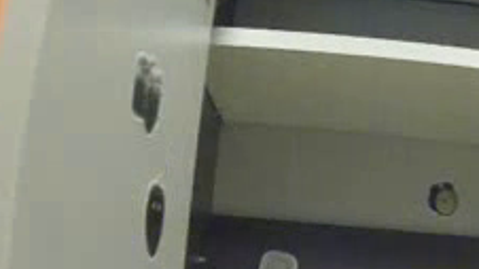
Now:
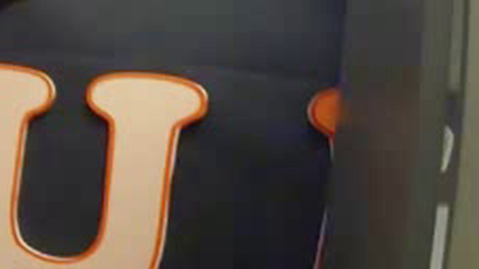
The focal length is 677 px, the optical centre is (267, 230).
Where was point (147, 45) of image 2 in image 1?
hidden
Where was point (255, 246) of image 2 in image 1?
out of view
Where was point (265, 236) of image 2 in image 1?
out of view
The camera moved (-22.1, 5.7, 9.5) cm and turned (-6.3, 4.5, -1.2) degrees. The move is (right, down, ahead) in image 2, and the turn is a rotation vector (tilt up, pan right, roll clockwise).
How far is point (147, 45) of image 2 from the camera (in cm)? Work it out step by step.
Same point in image 1: hidden, so can't triangulate
Depth by eye ≈ 78.2 cm
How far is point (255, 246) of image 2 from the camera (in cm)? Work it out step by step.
Same point in image 1: out of view, so can't triangulate
Depth by eye ≈ 79.4 cm
